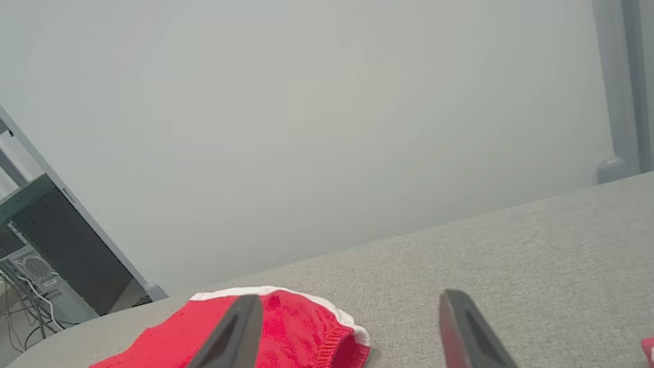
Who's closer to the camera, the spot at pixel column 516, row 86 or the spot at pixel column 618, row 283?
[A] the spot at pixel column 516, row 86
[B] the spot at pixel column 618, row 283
[B] the spot at pixel column 618, row 283
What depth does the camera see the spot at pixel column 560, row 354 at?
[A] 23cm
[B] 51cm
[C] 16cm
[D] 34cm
[A] 23cm
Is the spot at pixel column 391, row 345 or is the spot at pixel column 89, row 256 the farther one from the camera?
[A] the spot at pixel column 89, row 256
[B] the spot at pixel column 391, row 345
[A] the spot at pixel column 89, row 256
